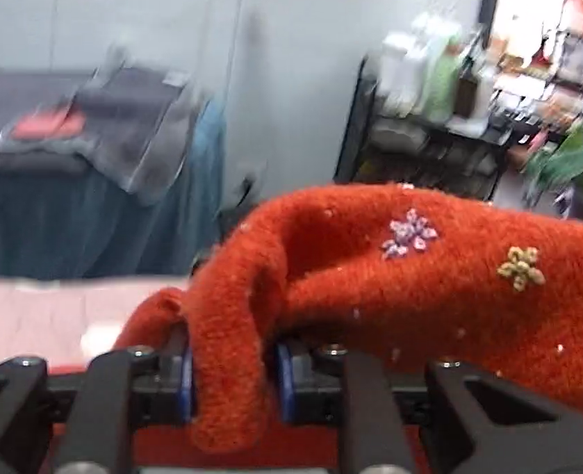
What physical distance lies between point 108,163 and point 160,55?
68.6cm

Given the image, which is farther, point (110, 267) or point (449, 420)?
point (110, 267)

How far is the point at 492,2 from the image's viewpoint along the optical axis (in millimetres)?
1346

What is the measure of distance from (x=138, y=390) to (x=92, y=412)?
0.016 metres

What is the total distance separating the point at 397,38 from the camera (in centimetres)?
124.5

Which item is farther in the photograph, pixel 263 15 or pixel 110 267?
pixel 263 15

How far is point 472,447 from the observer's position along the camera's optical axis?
0.234 ft

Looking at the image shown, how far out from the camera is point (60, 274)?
0.935 m

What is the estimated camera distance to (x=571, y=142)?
2431 mm

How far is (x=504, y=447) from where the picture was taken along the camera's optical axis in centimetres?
6.8

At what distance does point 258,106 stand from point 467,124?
642mm

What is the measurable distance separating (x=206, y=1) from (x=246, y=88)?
0.286 meters

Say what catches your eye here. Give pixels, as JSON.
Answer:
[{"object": "orange sweater", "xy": [505, 306]}]

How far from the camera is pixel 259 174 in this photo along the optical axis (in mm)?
1597

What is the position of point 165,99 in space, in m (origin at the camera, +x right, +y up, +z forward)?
(-0.284, 0.311, 1.114)

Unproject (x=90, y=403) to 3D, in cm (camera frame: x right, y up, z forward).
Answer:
(-3.2, -2.8, 7.6)

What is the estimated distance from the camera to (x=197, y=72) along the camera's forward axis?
4.767 ft

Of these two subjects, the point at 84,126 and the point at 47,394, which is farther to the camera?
the point at 84,126
